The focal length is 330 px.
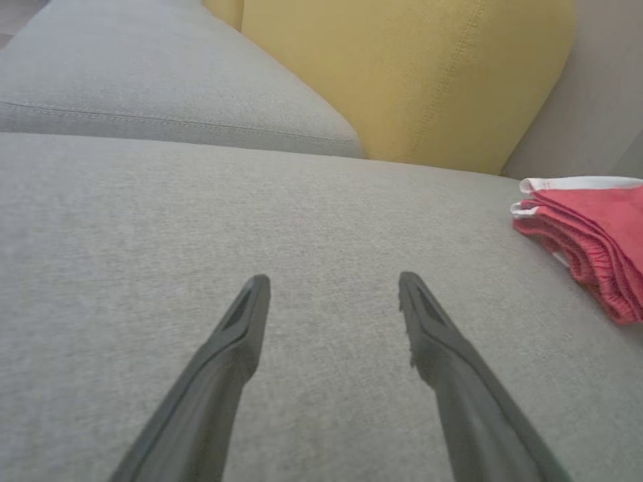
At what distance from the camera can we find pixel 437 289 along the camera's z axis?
19.3cm

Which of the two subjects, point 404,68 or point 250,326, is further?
point 404,68

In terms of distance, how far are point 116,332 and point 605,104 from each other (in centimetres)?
79.7

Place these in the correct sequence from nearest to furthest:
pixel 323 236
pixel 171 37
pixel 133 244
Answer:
pixel 133 244, pixel 323 236, pixel 171 37

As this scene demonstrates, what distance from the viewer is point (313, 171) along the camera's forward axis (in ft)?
0.97

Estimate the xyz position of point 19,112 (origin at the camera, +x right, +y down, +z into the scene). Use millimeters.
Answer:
(-327, -139, 354)

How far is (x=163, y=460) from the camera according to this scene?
0.05 m

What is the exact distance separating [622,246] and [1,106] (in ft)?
1.97

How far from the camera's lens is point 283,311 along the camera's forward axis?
5.90 inches

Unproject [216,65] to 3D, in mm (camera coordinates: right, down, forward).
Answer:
(-176, -295, 561)

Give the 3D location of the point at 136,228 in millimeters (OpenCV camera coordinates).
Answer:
(-95, -6, 170)

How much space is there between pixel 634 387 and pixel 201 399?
0.25m

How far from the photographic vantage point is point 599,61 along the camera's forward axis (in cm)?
57.4

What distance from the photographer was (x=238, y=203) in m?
0.21

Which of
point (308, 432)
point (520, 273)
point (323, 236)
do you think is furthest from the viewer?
point (520, 273)

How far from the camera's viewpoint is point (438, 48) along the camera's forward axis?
51.3cm

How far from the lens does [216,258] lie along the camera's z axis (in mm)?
166

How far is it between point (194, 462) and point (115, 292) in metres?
0.10

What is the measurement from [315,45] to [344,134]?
1.209ft

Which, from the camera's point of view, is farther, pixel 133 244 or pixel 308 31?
pixel 308 31

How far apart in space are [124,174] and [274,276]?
0.424 feet

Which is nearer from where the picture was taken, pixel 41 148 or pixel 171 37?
pixel 41 148

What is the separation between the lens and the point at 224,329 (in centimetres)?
8.0
